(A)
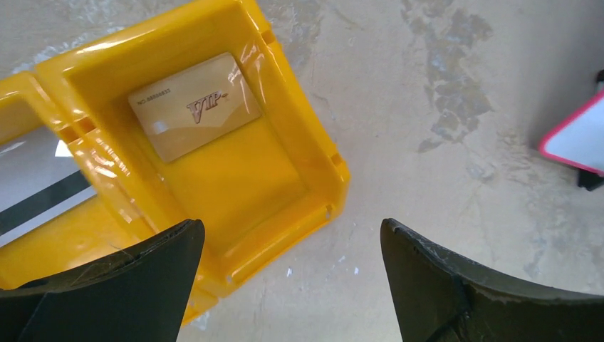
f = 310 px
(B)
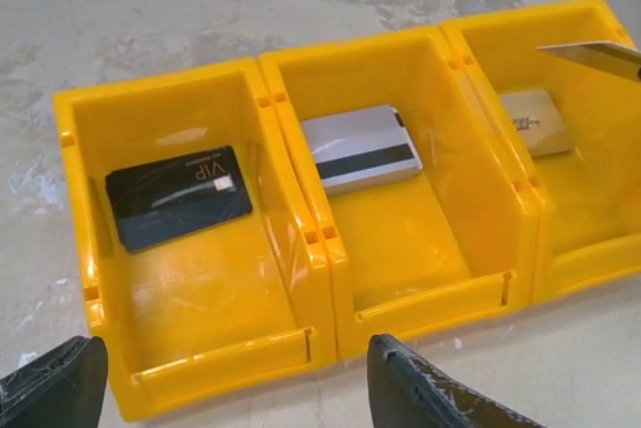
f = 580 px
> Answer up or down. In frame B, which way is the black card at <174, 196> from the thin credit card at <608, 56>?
down
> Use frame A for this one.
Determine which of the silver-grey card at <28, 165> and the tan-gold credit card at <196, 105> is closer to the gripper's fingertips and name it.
tan-gold credit card
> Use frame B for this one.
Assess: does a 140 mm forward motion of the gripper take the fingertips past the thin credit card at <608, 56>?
nope
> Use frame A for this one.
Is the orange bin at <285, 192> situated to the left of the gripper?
yep
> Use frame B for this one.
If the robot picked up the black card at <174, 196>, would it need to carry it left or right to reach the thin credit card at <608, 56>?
right
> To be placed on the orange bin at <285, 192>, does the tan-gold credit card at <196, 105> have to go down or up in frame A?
down
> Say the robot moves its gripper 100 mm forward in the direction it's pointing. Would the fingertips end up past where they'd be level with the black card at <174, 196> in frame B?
nope
